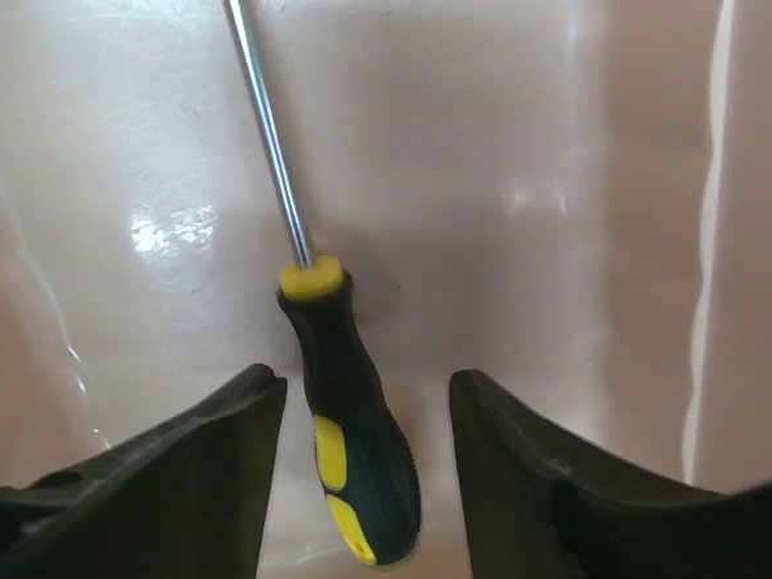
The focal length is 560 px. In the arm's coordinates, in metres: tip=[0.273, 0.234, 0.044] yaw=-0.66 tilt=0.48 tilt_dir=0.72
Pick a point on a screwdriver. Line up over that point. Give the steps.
Screwdriver: at (361, 449)
Going straight down, the gripper lands at: (365, 379)
Offset right in the image ~ -0.003 m
Offset up in the image ~ -0.015 m
Image right, in the arm's axes = (cos(yaw), sin(yaw)) = (cos(-0.66), sin(-0.66)) = (0.790, -0.613)
Image up, in the arm's axes = (-sin(yaw), cos(yaw)) = (0.613, 0.790)
Move = offset right * image right + offset up * image up = -0.003 * (0.790, -0.613) + (-0.015) * (0.613, 0.790) = (-0.012, -0.010) m
Target = tip + move = (0.273, 0.234) + (-0.012, -0.010) = (0.261, 0.224) m
Length of the move = sqrt((-0.012)**2 + (-0.010)**2) = 0.016 m
Lined up before the move (within 0.02 m)? 0.016 < 0.02, so yes
